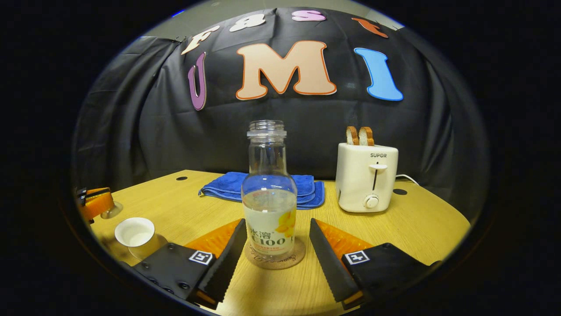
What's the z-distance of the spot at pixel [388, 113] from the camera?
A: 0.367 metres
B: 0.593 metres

A

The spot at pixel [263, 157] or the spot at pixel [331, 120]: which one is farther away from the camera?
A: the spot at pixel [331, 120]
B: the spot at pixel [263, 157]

A

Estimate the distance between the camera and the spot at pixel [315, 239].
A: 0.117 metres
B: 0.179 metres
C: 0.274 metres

A

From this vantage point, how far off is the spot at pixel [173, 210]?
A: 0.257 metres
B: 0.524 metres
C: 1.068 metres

A

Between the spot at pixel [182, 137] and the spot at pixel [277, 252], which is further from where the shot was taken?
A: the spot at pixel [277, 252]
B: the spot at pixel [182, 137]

B

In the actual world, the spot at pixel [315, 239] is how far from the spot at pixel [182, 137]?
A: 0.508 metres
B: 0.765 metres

B

